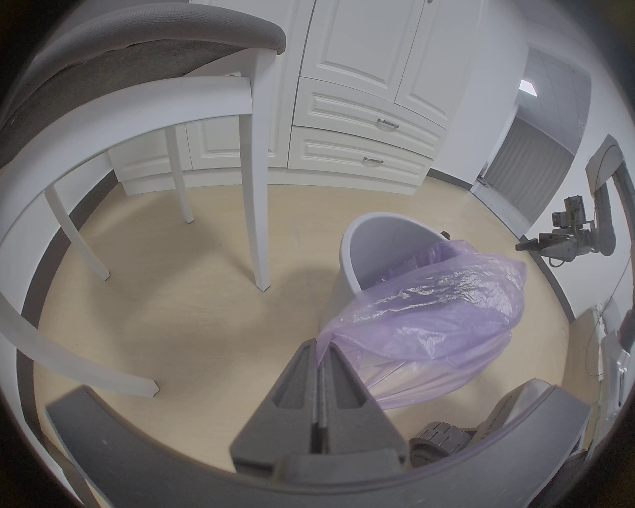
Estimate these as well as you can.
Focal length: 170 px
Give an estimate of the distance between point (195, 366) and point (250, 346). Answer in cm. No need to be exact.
12 centimeters

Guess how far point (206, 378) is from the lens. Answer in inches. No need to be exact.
9 inches

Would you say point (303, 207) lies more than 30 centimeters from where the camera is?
yep

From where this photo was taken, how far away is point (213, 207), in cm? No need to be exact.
56 centimeters

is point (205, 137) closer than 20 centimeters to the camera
nope

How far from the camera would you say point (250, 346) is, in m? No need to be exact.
0.30 meters

